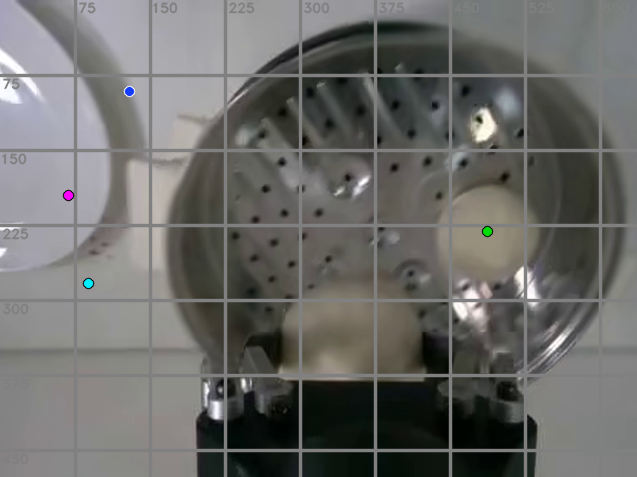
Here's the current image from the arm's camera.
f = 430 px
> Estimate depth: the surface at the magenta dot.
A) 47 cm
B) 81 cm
A) 47 cm
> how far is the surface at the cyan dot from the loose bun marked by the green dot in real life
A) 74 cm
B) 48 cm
B) 48 cm
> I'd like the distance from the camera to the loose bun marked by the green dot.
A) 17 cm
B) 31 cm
B) 31 cm
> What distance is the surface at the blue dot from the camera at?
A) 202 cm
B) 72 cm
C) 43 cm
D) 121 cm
C) 43 cm
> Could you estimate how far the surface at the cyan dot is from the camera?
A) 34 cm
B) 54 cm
B) 54 cm
